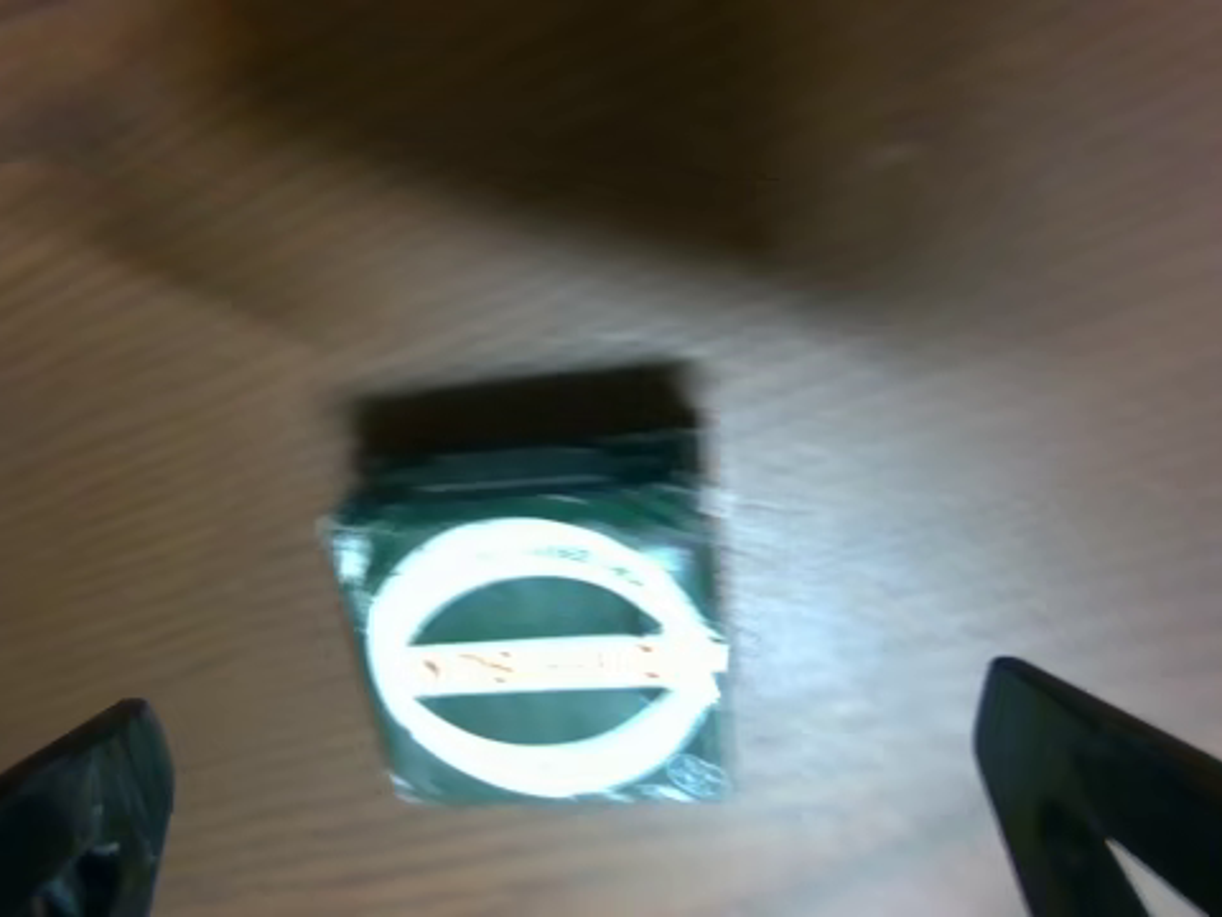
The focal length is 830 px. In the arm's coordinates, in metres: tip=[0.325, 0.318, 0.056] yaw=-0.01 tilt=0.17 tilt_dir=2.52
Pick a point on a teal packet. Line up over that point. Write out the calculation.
Teal packet: at (520, 551)
Spot straight below the gripper: (586, 589)
Error right in the image ≈ -0.011 m
Error up in the image ≈ 0.006 m
Image right, in the arm's axes = (cos(yaw), sin(yaw)) = (cos(-0.01), sin(-0.01)) = (1.000, -0.010)
Image up, in the arm's axes = (-sin(yaw), cos(yaw)) = (0.010, 1.000)
Move = error right × image right + error up × image up = -0.011 × (1.000, -0.010) + 0.006 × (0.010, 1.000) = (-0.011, 0.006) m
New position = tip + move = (0.325, 0.318) + (-0.011, 0.006) = (0.314, 0.324) m
Distance to move = √((-0.011)² + 0.006²) = 0.013 m
Lined up to begin with (within 0.02 m)? 0.013 < 0.02, so yes
